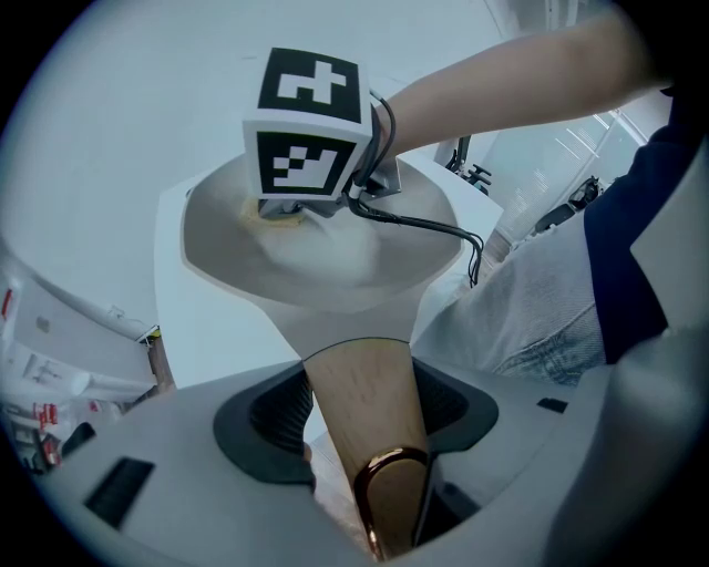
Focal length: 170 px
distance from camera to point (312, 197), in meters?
0.116 meters
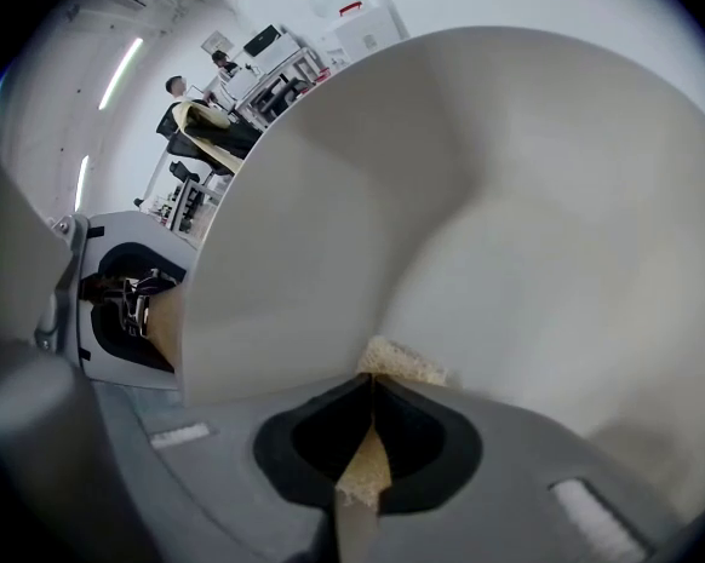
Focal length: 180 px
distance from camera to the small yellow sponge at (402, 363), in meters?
0.118 meters
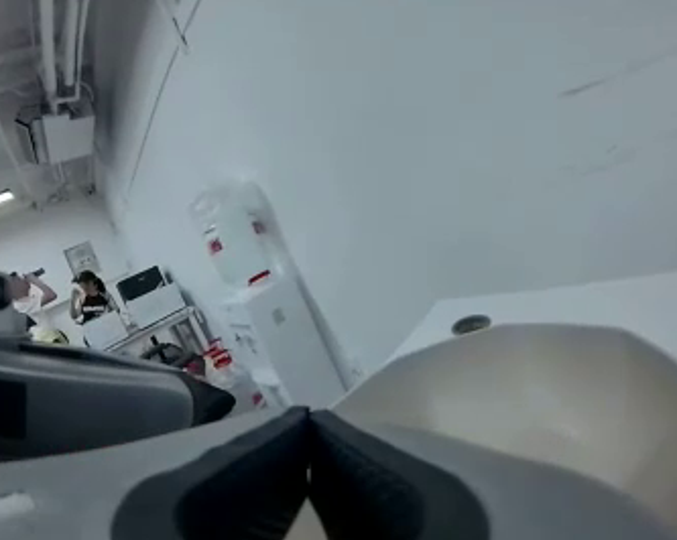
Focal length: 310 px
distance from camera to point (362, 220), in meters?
1.075 meters
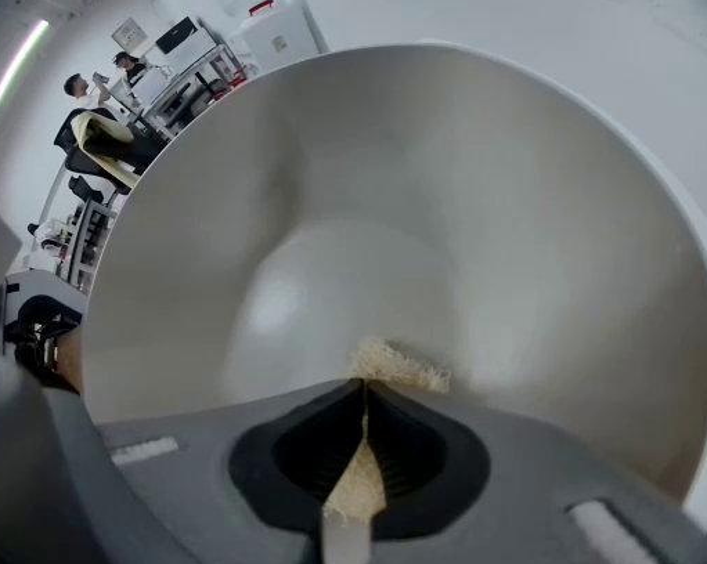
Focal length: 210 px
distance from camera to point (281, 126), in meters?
0.121 meters
